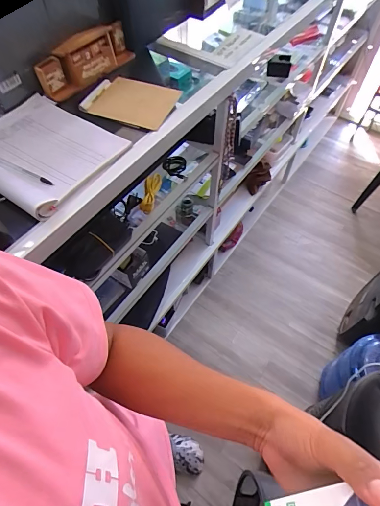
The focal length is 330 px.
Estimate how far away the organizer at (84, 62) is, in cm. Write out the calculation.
Edges: (40, 85), (123, 34)
Physical size: about 18.7 cm
Size in the image = sqrt((123 - 40)^2 + (85 - 34)^2) = 97 px
Depth = focal length * physical size / size in the image = 330 * 18.7 / 97 = 63.6 cm
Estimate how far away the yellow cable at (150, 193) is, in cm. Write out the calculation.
Edges: (156, 172), (143, 212)
Physical size: about 10.9 cm
Size in the image = sqrt((156 - 143)^2 + (212 - 172)^2) = 42 px
Depth = focal length * physical size / size in the image = 330 * 10.9 / 42 = 85.6 cm
